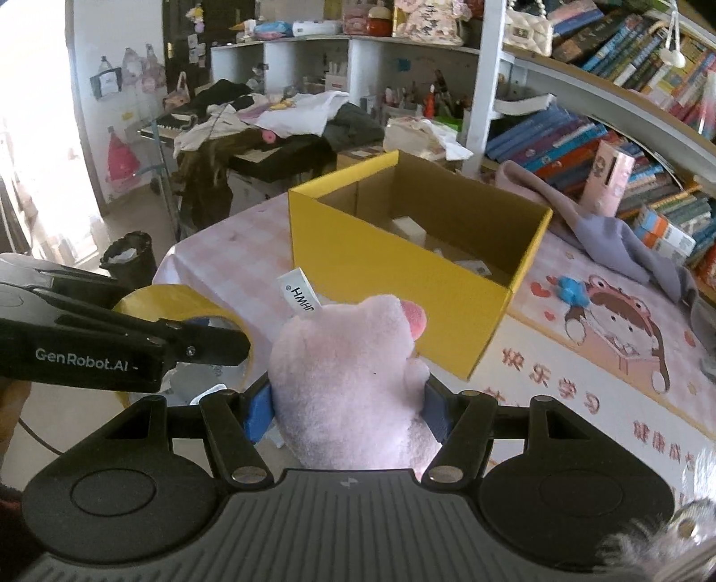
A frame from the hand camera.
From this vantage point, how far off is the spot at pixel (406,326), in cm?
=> approximately 12.2 cm
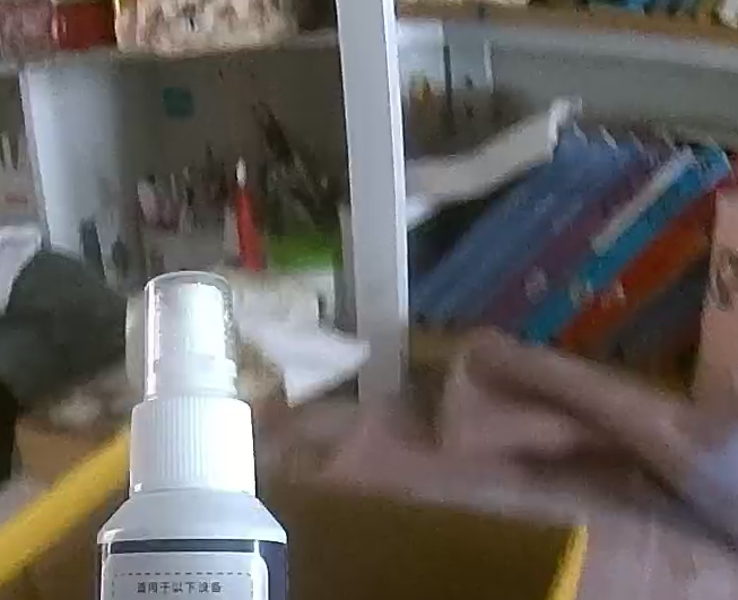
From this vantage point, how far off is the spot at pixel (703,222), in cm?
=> approximately 63.7 cm
